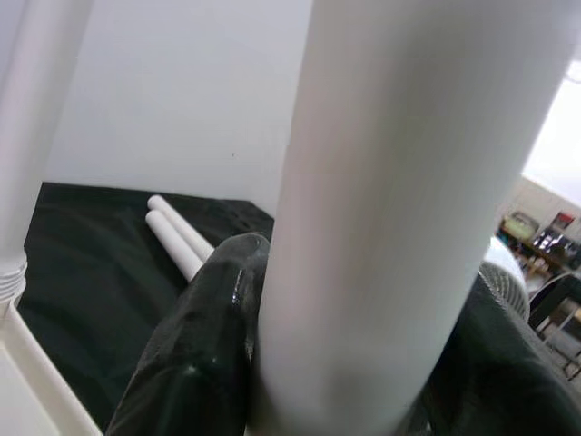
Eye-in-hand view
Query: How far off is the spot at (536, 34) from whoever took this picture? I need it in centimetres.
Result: 4.9 centimeters
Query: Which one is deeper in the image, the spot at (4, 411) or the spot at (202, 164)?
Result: The spot at (202, 164)
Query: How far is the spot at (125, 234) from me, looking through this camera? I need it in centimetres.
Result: 48.4 centimeters
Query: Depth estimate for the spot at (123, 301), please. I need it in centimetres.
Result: 36.8 centimeters
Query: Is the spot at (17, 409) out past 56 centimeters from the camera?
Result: No
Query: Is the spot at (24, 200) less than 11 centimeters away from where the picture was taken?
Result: No
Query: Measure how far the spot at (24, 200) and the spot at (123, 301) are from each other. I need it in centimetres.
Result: 15.4 centimeters
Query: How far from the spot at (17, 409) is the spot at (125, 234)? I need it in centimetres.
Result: 27.9 centimeters
